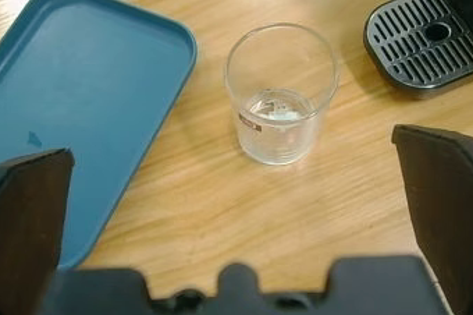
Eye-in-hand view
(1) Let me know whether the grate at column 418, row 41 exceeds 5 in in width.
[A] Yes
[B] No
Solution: [B] No
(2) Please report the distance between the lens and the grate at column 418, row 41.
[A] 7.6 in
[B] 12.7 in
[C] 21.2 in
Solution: [B] 12.7 in
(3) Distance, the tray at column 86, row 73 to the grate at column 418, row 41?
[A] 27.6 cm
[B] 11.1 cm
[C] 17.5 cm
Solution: [A] 27.6 cm
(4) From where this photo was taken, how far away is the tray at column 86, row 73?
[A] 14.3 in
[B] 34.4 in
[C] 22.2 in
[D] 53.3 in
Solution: [A] 14.3 in
